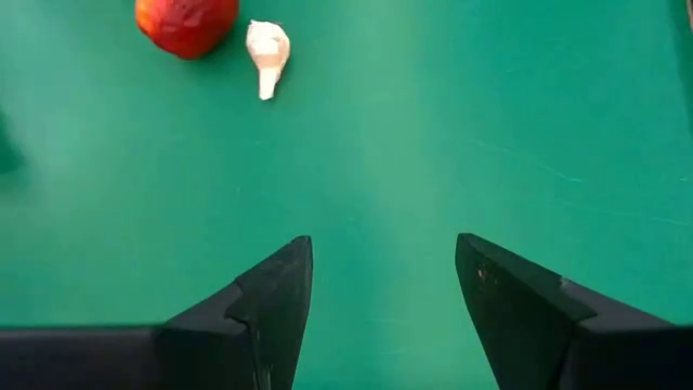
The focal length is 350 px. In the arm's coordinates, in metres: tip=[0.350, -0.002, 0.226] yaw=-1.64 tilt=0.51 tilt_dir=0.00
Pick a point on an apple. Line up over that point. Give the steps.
Apple: at (186, 22)
Where the gripper would land: (365, 248)
Error right in the image ≈ -0.152 m
Error up in the image ≈ 0.190 m
Image right, in the arm's axes = (cos(yaw), sin(yaw)) = (cos(-1.64), sin(-1.64)) = (-0.069, -0.998)
Image up, in the arm's axes = (-sin(yaw), cos(yaw)) = (0.998, -0.069)
Move = error right × image right + error up × image up = -0.152 × (-0.069, -0.998) + 0.190 × (0.998, -0.069) = (0.200, 0.139) m
New position = tip + move = (0.350, -0.002) + (0.200, 0.139) = (0.550, 0.137) m
Length of the move = √(0.200² + 0.139²) = 0.244 m
Lined up before the move (within 0.02 m)? 0.244 ≥ 0.02, so no
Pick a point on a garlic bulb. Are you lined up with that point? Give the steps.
Garlic bulb: at (265, 46)
Where the gripper would land: (365, 248)
Error right in the image ≈ -0.090 m
Error up in the image ≈ 0.181 m
Image right, in the arm's axes = (cos(yaw), sin(yaw)) = (cos(-1.64), sin(-1.64)) = (-0.069, -0.998)
Image up, in the arm's axes = (-sin(yaw), cos(yaw)) = (0.998, -0.069)
Move = error right × image right + error up × image up = -0.090 × (-0.069, -0.998) + 0.181 × (0.998, -0.069) = (0.187, 0.077) m
New position = tip + move = (0.350, -0.002) + (0.187, 0.077) = (0.537, 0.075) m
Length of the move = √(0.187² + 0.077²) = 0.202 m
Lined up (within 0.02 m)? 0.202 ≥ 0.02, so no
